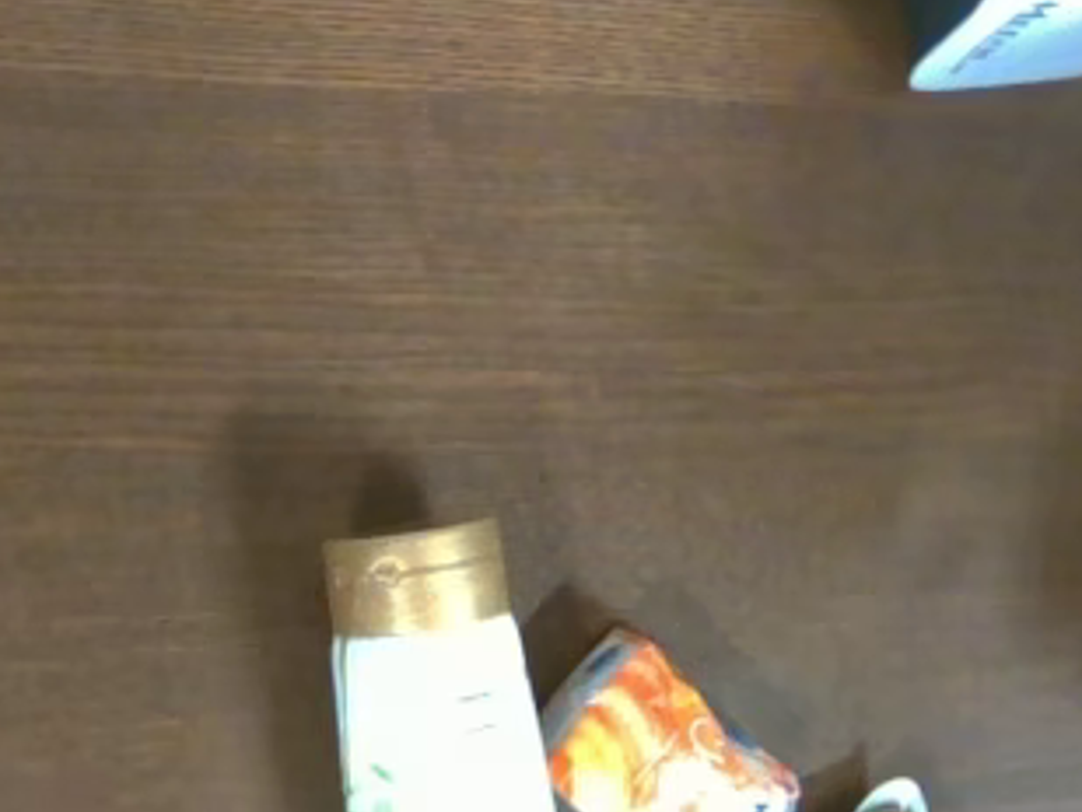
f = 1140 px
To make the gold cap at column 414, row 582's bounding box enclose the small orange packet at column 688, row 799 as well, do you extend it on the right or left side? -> right
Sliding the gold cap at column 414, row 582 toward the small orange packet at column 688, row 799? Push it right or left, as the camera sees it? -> right
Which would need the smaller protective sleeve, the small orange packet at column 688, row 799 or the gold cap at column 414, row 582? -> the gold cap
